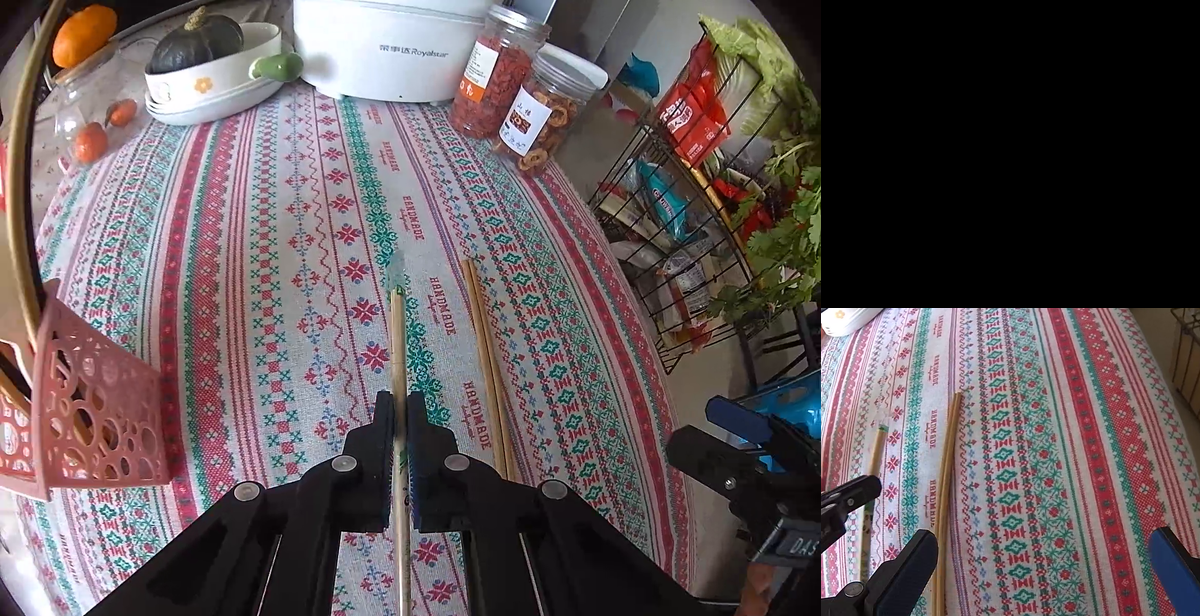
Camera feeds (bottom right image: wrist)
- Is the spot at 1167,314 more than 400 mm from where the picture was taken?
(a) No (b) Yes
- (b)
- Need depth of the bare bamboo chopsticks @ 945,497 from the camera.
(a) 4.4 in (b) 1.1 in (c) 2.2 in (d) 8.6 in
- (d)
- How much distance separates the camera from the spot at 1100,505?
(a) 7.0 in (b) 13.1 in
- (a)
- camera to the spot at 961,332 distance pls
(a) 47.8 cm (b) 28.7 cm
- (b)
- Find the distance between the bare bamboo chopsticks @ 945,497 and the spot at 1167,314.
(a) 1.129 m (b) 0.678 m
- (b)
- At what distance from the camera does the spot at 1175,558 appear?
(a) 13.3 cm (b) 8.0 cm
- (b)
